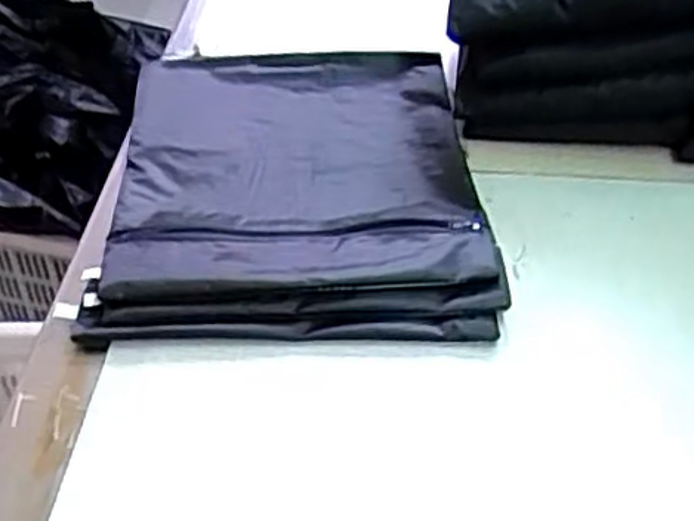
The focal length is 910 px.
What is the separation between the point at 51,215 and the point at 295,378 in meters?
0.789

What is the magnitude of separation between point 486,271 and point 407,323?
6.8 centimetres

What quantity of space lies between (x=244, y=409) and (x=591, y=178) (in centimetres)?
34.8

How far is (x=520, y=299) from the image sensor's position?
62.4cm

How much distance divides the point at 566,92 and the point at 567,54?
0.102 feet

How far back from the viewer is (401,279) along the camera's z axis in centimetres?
61.3

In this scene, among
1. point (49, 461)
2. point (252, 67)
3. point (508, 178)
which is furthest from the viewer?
point (252, 67)

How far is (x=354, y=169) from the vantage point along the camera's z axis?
28.84 inches

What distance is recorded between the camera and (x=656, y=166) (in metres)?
0.744

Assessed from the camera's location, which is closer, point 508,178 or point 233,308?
point 233,308

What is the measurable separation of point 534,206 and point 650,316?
13.2 centimetres

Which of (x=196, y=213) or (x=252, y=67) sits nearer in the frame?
(x=196, y=213)

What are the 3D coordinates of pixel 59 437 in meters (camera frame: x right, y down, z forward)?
(-0.168, 0.104, 0.530)

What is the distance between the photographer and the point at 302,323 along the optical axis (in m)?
0.592

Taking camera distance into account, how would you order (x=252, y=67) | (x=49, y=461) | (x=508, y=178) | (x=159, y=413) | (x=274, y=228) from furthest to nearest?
(x=252, y=67)
(x=508, y=178)
(x=274, y=228)
(x=159, y=413)
(x=49, y=461)

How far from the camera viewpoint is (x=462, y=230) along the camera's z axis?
655mm

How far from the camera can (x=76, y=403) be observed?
55.0cm

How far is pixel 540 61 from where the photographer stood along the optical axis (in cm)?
74.6

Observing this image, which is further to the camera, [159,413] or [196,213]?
[196,213]

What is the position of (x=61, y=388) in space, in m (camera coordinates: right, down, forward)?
(-0.176, 0.079, 0.557)

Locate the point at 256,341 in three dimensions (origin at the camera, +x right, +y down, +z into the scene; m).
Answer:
(-0.058, 0.052, 0.585)

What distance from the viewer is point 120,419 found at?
57.1cm

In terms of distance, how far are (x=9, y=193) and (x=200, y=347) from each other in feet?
2.675
